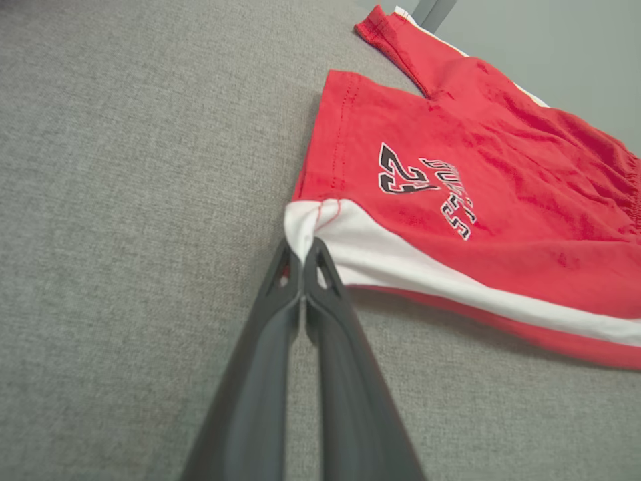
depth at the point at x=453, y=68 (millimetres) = 276
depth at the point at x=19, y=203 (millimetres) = 94
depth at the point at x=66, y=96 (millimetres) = 115
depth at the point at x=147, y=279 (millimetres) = 104
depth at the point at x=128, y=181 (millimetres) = 113
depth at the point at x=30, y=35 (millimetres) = 120
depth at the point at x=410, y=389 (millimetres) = 132
